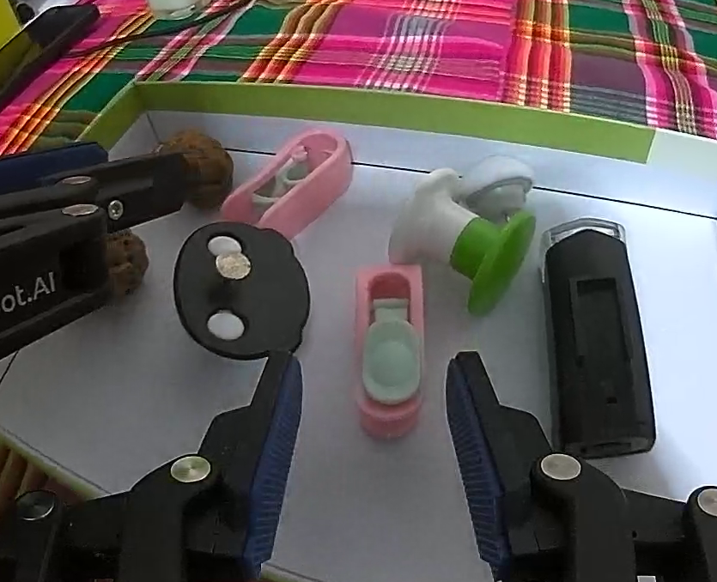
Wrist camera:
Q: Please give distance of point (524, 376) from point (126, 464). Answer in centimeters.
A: 11.7cm
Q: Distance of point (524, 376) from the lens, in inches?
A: 5.6in
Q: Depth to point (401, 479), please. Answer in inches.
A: 5.2in
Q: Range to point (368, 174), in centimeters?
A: 19.1cm
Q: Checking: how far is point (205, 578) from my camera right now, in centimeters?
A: 7.0cm
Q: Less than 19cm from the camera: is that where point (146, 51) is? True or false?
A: False
